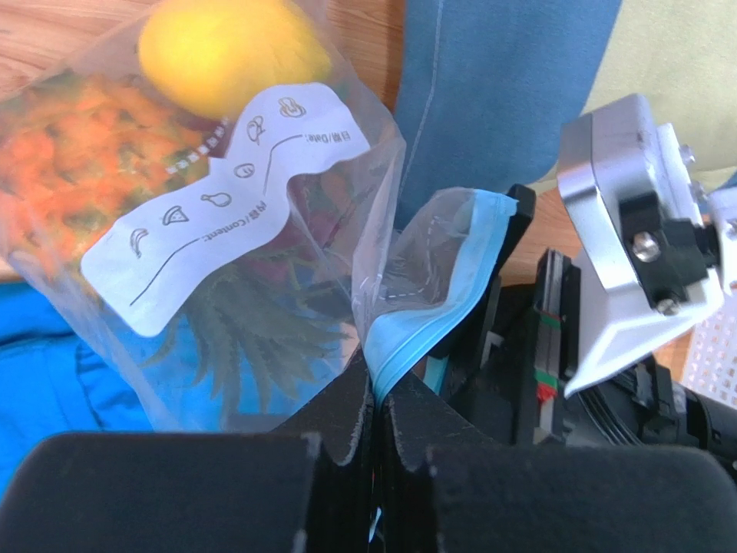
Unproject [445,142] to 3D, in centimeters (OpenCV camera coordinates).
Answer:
(4.1, -7.1, 26.5)

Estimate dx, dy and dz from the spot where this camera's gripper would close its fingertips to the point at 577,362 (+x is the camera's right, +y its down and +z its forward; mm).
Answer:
(61, 6, 2)

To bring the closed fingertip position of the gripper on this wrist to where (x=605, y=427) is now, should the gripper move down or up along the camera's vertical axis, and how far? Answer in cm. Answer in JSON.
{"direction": "down", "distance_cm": 3.1}

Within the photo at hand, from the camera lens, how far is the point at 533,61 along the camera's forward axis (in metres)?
0.24

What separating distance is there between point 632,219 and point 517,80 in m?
0.16

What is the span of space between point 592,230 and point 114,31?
0.28 metres

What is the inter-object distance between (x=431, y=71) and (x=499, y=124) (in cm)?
4.6

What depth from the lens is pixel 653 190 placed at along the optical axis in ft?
0.38

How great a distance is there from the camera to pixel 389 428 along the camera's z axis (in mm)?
82

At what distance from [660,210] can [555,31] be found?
0.16 m

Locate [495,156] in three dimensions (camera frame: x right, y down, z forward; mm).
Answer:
(67, -64, 263)

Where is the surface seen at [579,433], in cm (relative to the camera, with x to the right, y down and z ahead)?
(7.0, 5.2, 16.2)

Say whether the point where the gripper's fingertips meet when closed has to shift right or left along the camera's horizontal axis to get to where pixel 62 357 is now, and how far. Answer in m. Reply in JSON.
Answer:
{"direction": "left", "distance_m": 0.180}

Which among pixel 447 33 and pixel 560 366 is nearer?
pixel 560 366

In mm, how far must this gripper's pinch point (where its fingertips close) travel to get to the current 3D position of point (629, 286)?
70

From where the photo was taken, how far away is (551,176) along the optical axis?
28.8 cm

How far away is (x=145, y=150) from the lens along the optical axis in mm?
254

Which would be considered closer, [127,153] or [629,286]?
[629,286]

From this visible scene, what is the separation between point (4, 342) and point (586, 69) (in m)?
0.34

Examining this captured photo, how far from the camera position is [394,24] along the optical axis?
1.080 feet

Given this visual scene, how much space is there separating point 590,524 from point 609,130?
0.13 metres

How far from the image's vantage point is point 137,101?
26.5 cm

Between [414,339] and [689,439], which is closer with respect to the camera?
[414,339]

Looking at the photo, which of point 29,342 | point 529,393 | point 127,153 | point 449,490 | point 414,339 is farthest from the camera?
point 29,342

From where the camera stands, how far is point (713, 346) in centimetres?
43.7

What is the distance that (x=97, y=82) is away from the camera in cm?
26.9

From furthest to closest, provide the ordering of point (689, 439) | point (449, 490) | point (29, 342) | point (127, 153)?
point (29, 342) → point (127, 153) → point (689, 439) → point (449, 490)
